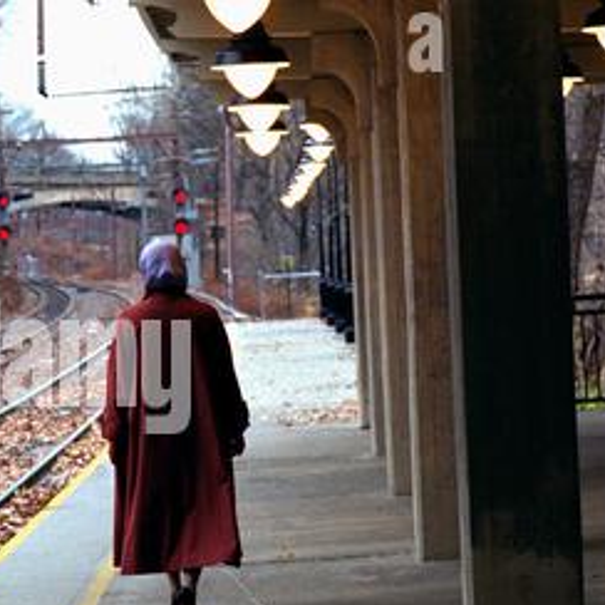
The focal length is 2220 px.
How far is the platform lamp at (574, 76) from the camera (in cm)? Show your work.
Edge pixels: (567, 51), (566, 97)
Actual span ~ 36.8 cm
Span in pixels = sqrt((567 - 566)**2 + (97 - 51)**2) = 46 px
Depth = focal length * actual span / span in pixels = 2220 * 36.8 / 46 = 1776.0 cm
